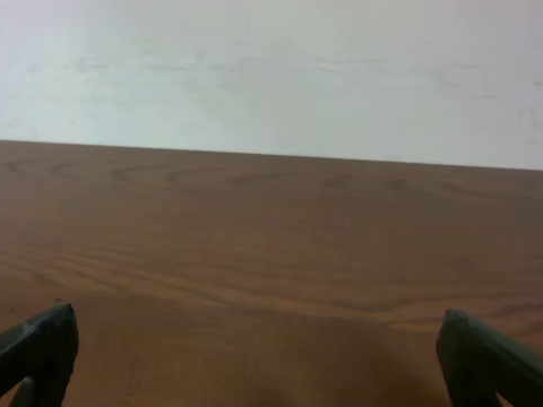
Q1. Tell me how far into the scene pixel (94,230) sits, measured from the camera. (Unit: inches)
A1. About 16.7 inches from the camera.

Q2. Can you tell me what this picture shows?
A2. A bare brown wood-grain surface with a scuffed pale area beyond it, and a dark gripper finger at each lower corner.

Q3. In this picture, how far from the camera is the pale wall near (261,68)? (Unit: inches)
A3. It's about 21.5 inches away.

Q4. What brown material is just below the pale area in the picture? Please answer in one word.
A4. Wood

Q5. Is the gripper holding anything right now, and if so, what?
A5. No, nothing

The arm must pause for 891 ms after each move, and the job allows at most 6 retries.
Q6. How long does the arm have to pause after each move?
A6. The arm has to pause for 891 ms after each move.

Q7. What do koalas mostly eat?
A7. Eucalyptus leaves

